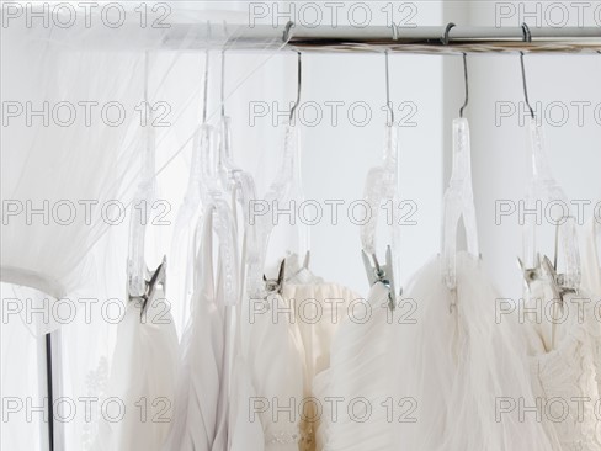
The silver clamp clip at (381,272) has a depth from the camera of 4.4 ft.
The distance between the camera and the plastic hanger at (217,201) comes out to 4.4 ft.
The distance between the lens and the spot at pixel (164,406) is 4.3 ft.
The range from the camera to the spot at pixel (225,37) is 4.4 ft.
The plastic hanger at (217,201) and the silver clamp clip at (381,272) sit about 0.5 ft from each other.
